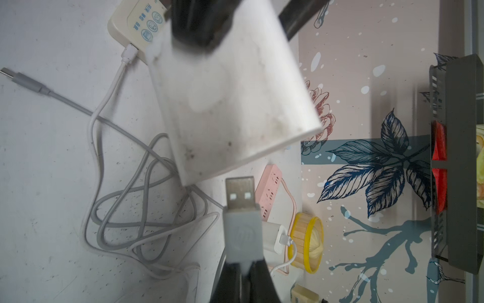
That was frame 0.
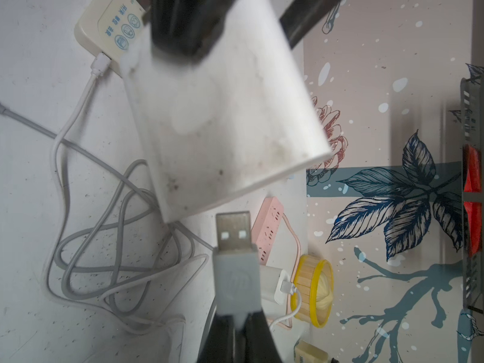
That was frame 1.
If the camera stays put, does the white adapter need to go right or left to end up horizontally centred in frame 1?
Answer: right
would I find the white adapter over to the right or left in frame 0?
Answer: left
